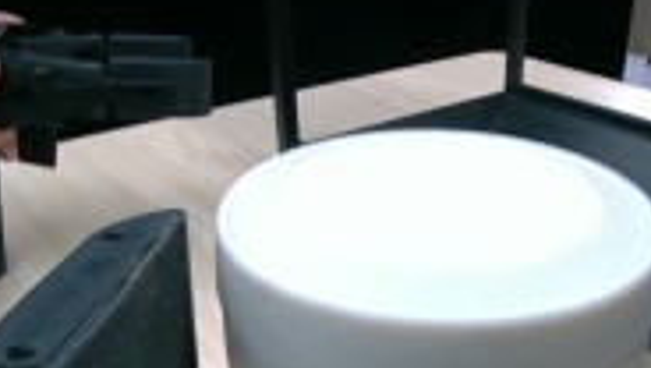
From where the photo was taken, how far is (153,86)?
14.45 inches

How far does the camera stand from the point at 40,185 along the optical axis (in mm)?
475

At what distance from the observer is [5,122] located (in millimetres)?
350

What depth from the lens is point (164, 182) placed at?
0.477 m

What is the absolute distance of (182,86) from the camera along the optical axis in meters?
0.376

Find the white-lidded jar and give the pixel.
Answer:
(440,295)
